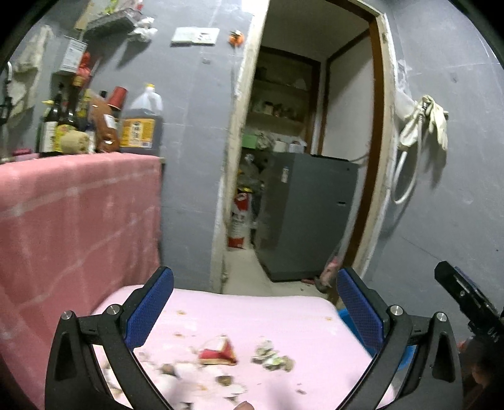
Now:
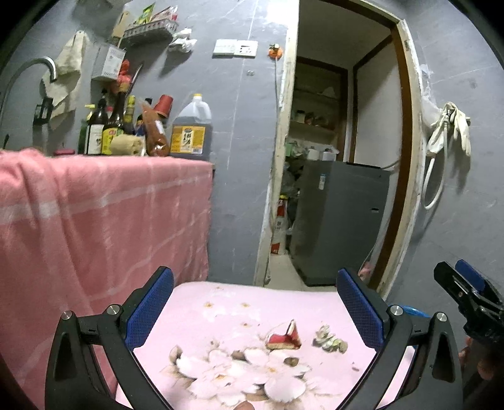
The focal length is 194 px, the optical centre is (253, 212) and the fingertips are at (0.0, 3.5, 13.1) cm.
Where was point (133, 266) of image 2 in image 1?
[60, 272]
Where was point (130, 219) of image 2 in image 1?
[49, 226]
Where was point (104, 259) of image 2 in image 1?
[24, 268]
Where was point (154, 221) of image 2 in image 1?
[81, 224]
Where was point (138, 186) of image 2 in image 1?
[57, 189]
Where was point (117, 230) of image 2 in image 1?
[36, 237]
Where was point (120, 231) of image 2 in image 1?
[39, 239]
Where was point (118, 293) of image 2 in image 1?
[46, 300]
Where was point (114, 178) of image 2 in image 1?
[28, 184]
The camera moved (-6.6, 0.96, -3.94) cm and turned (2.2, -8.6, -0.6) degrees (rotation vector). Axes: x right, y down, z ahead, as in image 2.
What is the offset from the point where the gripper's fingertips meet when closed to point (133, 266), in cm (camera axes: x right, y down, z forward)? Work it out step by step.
Same point in image 1: (60, 272)
Lens distortion: too large to triangulate
Depth by eye ≈ 21.6 cm
Right of the camera ≈ -16.1 cm
Down from the camera ≈ 7.2 cm
Offset = (right, down, depth) − fingertips = (-16.1, 7.2, 21.6) − (0.0, 3.5, 13.1) = (-16.1, 3.7, 8.5) cm
Would the fingertips close on that exact spot? no
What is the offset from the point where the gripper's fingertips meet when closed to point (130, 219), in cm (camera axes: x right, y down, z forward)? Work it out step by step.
Same point in image 1: (49, 226)
Lens distortion: too large to triangulate
Depth by eye ≈ 20.0 cm
Right of the camera ≈ -14.9 cm
Down from the camera ≈ 0.9 cm
Offset = (right, down, depth) − fingertips = (-14.9, 0.9, 20.0) − (0.0, 3.5, 13.1) = (-14.9, -2.6, 6.9) cm
Would the fingertips close on that exact spot? no
